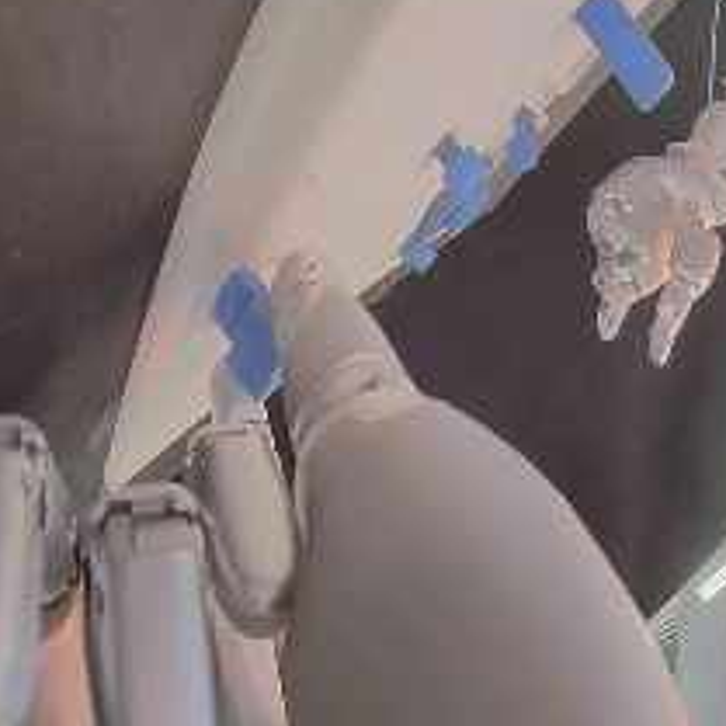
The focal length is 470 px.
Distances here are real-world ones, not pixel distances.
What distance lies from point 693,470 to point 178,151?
1.465m

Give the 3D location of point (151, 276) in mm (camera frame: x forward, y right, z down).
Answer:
(98, -47, -16)

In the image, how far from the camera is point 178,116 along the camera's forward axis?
7.1 centimetres

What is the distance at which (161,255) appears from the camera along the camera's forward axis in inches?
3.79

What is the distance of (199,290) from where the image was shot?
11.3cm

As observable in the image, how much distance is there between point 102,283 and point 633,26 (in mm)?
166

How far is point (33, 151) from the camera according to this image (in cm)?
5.0

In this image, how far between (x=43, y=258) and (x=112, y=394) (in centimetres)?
6.1

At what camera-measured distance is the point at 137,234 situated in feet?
0.272

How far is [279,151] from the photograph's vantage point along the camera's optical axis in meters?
0.079

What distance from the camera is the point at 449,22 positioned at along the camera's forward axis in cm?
7.9

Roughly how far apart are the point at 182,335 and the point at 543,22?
0.126 meters

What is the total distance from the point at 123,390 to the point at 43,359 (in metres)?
0.044

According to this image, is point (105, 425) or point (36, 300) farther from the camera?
point (105, 425)

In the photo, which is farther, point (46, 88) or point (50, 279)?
point (50, 279)

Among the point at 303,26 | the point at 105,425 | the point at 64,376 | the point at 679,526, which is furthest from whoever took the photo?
the point at 679,526

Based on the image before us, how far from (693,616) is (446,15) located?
2672 millimetres

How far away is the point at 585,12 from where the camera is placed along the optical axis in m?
0.133

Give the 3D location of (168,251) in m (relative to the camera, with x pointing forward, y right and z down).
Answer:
(0.095, -0.041, -0.020)

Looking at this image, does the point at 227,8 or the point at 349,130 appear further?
the point at 349,130

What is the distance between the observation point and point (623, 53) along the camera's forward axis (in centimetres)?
13.2

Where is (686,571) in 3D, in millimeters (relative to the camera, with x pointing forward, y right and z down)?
(1174, 1002, 483)

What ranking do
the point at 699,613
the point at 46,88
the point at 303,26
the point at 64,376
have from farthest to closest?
the point at 699,613 → the point at 64,376 → the point at 303,26 → the point at 46,88
